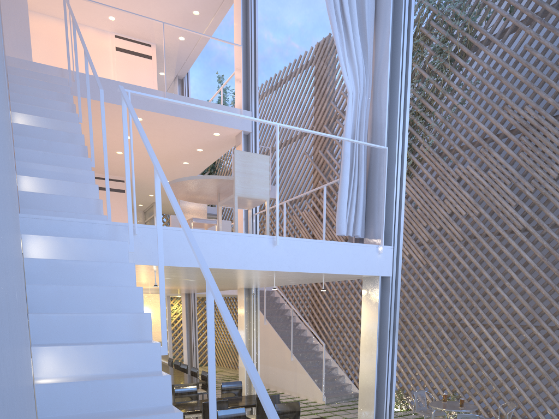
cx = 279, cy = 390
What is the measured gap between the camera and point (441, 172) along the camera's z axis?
412 centimetres

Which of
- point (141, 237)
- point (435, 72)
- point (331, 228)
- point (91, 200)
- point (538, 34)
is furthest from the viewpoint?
point (331, 228)

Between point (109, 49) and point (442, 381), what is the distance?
4643 mm

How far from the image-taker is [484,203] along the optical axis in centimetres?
522

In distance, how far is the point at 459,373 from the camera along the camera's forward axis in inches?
166

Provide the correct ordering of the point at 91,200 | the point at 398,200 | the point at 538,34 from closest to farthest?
the point at 91,200
the point at 398,200
the point at 538,34

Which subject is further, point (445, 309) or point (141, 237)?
point (445, 309)

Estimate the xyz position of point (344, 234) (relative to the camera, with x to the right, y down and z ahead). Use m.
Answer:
(0.36, -0.86, 2.48)

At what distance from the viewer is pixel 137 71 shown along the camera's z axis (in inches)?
181

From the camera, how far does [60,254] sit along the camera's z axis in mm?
1655

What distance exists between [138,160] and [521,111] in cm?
356

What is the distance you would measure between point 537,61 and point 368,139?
2.06 metres

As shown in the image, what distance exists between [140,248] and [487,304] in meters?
3.11

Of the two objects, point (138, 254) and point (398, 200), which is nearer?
point (138, 254)

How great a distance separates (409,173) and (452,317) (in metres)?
1.53

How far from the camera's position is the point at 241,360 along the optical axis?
432 cm

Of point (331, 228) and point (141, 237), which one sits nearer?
point (141, 237)

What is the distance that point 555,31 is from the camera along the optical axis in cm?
324

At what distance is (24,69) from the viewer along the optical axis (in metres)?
2.98

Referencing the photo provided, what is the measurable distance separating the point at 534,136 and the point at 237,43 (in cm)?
254

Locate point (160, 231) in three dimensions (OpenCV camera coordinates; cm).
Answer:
(-37, -49, 139)

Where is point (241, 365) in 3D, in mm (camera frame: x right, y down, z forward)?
(-365, -238, 4318)

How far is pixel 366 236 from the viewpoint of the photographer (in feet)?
8.47
